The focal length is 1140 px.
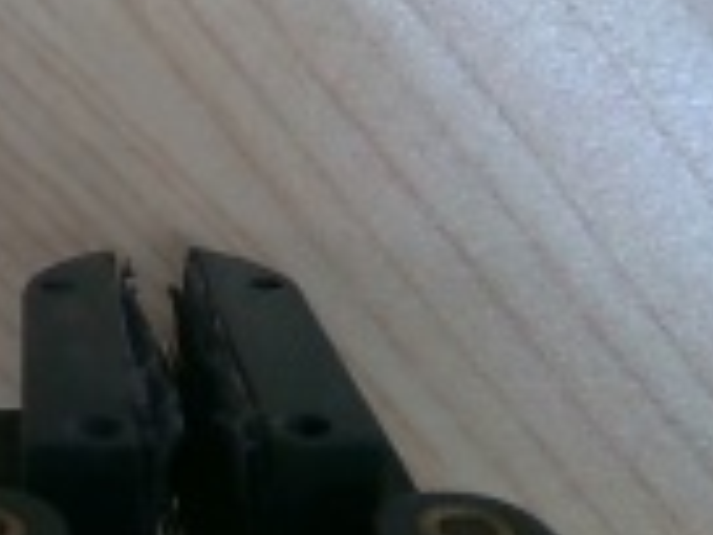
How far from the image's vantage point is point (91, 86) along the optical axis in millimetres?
109

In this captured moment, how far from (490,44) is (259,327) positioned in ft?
0.141

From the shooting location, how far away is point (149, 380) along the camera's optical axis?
87 millimetres

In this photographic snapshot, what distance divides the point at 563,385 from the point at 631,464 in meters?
0.010

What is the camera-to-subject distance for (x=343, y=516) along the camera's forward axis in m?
0.075

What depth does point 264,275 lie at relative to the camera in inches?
4.11

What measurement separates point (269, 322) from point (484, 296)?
3.7 centimetres

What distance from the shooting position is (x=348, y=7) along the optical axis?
0.111 metres

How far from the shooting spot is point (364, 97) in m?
0.113

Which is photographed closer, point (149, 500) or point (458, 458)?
point (149, 500)

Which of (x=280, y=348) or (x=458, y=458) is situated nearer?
(x=280, y=348)

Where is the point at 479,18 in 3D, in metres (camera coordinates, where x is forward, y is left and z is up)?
(0.113, -0.011, 0.023)

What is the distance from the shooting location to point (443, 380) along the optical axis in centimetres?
11.8

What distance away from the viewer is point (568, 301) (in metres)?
0.118

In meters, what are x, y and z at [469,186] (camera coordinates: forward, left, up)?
(0.115, -0.010, 0.008)

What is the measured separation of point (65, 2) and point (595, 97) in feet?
0.166

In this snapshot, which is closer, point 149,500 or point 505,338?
point 149,500

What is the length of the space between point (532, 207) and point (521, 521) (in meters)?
0.047

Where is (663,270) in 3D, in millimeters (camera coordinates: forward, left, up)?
(119, -28, 0)

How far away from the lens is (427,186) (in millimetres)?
115
